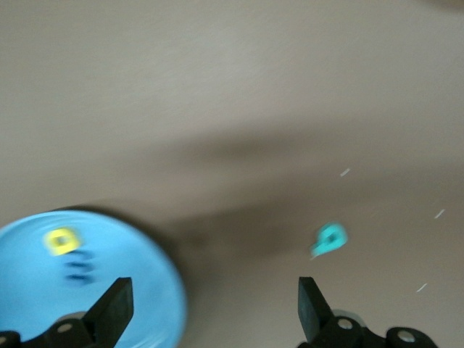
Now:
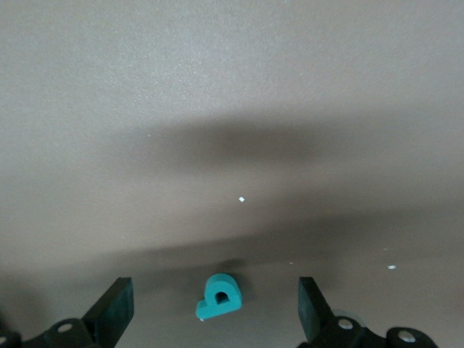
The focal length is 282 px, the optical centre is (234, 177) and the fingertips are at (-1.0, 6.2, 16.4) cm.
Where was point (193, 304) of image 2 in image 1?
[306, 247]
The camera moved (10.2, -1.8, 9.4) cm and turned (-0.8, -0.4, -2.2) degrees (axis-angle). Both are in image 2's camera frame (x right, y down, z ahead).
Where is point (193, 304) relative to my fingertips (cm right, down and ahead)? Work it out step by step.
In image 1: (306, 247)
Lens distortion: small
Corrected for the turn = (306, 247) rotated by (0.8, 0.4, 2.2) degrees = (305, 246)
Disparity in x = 305 − 193 = 112 px
Pixels from centre = 305 − 234 = 71 px
Depth = (focal length × move right − pixels from centre × move ahead) / disparity = (282 × 10.2 − 71 × 9.4) / 112 = (2876.4 − 667.4) / 112 = 2209 / 112 = 19.7 cm
Right of the camera = (x − centre x) × depth / focal length = (193 − 234) × 19.7 / 282 = -2.9 cm
Down from the camera = (y − centre y) × depth / focal length = (304 − 177) × 19.7 / 282 = 8.9 cm
Offset = (right, down, depth) − fingertips = (-2.9, 8.9, 19.7) − (-1.0, 6.2, 16.4) = (-1.9, 2.7, 3.3) cm
Would the fingertips close on that exact spot? no
